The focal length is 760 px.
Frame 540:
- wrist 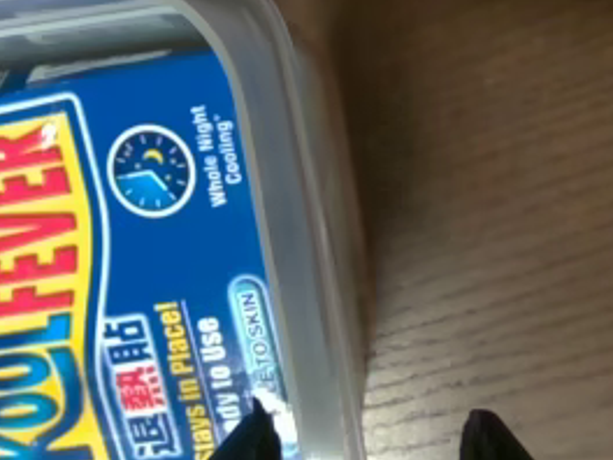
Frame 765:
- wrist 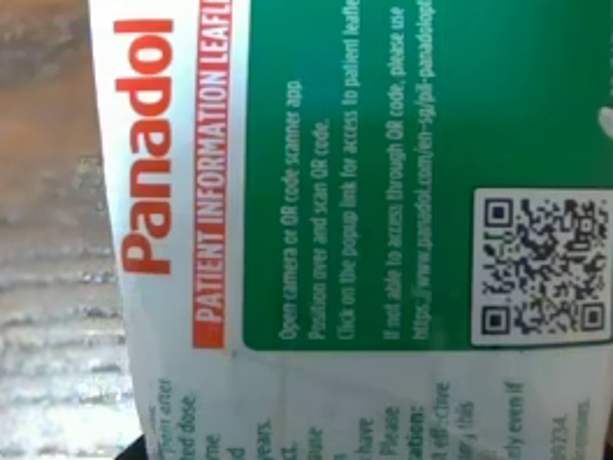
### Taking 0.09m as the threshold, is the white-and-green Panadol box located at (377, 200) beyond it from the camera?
no

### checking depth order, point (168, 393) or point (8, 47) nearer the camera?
point (168, 393)

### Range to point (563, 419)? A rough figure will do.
roughly 0.06m

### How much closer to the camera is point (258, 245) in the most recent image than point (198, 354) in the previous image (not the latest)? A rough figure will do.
0.12m

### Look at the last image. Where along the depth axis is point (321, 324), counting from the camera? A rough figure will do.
roughly 0.06m

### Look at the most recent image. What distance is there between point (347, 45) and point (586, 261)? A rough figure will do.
roughly 0.03m

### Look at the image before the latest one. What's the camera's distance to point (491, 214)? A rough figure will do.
roughly 0.19m

